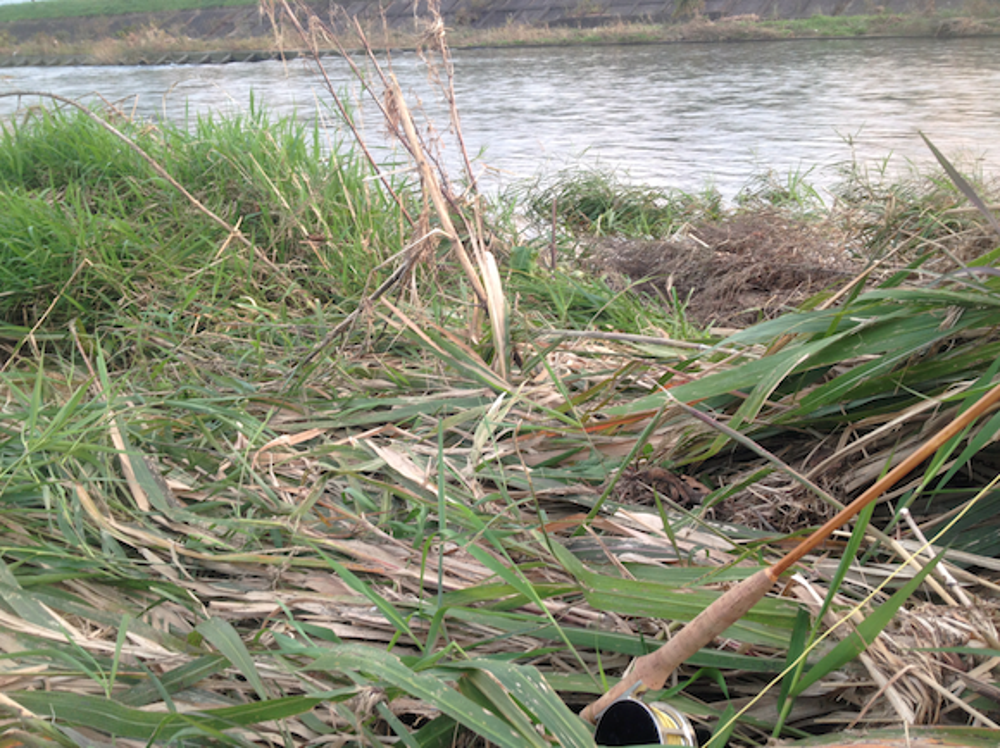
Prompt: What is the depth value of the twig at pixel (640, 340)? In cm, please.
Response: 198.4 cm

